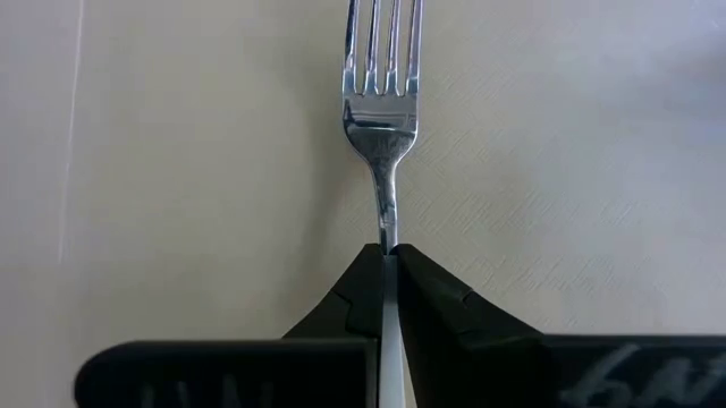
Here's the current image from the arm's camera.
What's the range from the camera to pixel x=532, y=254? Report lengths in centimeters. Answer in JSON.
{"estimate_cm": 12.4}

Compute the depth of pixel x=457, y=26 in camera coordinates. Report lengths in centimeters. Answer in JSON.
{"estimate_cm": 13.2}

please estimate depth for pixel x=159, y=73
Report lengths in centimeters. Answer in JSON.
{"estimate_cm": 11.6}

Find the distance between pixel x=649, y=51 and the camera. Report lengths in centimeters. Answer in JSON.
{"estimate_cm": 14.3}

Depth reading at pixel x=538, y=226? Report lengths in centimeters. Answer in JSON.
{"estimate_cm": 12.6}

